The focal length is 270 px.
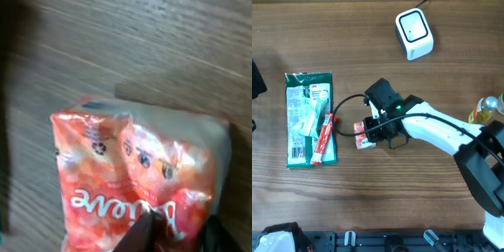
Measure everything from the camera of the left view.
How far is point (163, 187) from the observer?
8.4cm

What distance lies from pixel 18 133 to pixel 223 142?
10.3 cm

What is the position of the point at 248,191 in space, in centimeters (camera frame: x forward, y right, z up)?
(8.7, 4.2, -2.2)

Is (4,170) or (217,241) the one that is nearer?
(217,241)

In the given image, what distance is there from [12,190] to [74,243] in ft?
0.225

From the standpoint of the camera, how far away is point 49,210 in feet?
0.480

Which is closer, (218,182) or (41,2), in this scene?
(218,182)

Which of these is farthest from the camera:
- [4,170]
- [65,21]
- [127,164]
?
[4,170]

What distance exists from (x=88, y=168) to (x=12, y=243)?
0.353ft

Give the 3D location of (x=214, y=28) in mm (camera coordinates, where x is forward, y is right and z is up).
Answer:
(81, 28, 31)

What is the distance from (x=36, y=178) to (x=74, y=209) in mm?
51

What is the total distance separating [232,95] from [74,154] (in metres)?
0.057

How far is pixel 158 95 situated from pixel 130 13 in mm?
30

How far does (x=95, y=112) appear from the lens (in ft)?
0.312

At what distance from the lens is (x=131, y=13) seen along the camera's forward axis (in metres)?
0.096

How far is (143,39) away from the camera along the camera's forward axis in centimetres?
9.6

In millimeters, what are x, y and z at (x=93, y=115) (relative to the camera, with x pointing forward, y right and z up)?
(94, -10, 3)

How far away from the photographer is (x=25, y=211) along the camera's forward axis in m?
0.158

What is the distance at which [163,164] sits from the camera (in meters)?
0.083

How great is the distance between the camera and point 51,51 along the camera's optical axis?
0.120m

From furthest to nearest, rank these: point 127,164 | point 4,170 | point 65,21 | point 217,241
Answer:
point 4,170
point 65,21
point 127,164
point 217,241

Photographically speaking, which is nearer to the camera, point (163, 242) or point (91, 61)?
point (163, 242)

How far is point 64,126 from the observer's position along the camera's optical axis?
9.8cm
